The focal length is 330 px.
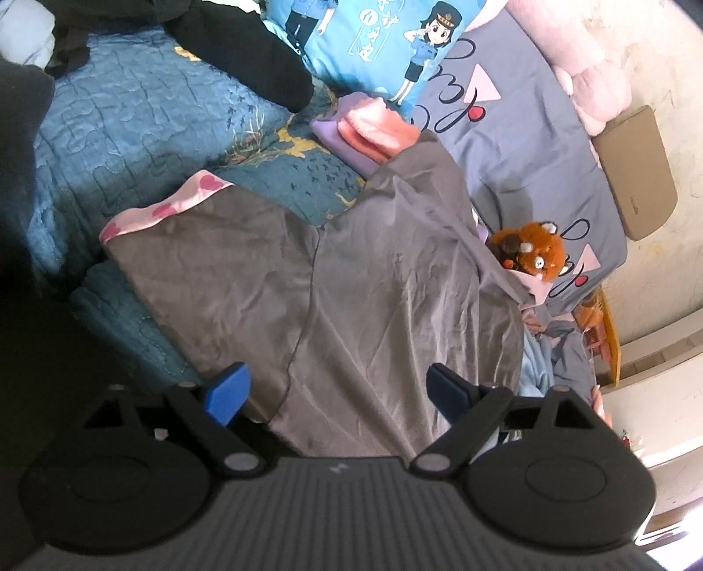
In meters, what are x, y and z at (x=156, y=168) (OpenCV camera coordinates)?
(-0.178, -0.117, 0.269)

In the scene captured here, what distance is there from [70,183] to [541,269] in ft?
2.75

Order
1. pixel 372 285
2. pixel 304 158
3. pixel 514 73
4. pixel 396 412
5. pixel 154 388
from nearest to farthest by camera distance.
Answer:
1. pixel 154 388
2. pixel 396 412
3. pixel 372 285
4. pixel 304 158
5. pixel 514 73

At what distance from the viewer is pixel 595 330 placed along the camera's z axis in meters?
0.81

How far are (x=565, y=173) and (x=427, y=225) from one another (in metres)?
0.56

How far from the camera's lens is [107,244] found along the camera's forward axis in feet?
0.62

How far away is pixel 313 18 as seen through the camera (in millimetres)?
423

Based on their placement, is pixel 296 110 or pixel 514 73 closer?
pixel 296 110

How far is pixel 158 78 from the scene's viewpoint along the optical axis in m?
0.27

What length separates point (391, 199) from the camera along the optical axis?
0.41 meters

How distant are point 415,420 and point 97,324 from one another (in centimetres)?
30.8

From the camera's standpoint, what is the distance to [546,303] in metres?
0.85

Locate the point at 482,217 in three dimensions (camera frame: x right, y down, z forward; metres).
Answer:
(0.380, -0.181, 0.778)

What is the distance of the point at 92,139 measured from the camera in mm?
210

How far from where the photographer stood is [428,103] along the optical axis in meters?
0.68

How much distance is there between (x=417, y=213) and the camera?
1.452ft

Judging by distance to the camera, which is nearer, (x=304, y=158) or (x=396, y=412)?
(x=396, y=412)

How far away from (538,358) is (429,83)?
69.8 centimetres

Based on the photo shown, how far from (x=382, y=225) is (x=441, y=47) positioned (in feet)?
1.55

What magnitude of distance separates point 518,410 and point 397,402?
24.8cm

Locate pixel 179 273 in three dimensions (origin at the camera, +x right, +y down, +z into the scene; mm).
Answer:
(-116, -9, 220)

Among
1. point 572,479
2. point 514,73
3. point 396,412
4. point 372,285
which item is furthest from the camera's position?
point 514,73

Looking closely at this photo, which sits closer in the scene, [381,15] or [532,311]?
[381,15]
